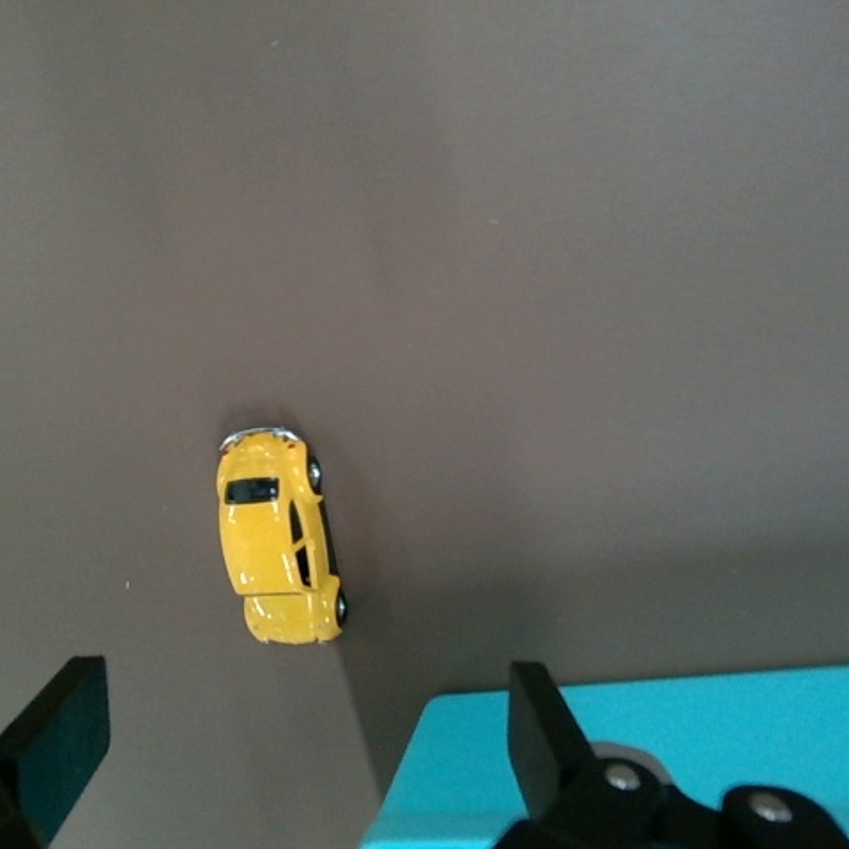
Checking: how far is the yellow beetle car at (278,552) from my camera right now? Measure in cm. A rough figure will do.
30 cm, roughly.
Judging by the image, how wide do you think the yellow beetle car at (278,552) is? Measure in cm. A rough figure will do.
roughly 5 cm
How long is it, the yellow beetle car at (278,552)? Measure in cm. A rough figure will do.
10 cm or so.
